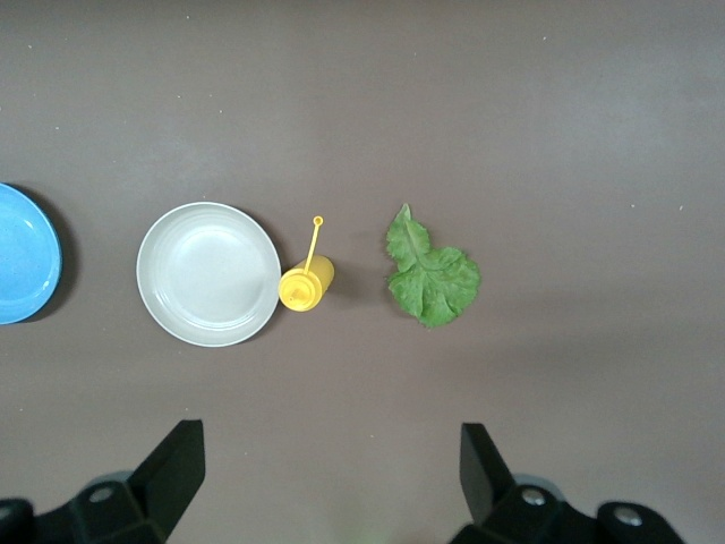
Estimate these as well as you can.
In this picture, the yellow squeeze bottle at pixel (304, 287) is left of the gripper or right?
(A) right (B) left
(B)
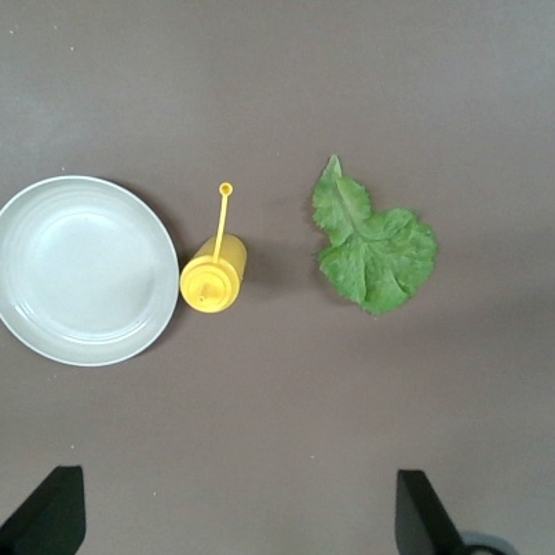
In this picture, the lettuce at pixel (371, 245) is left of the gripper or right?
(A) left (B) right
(B)
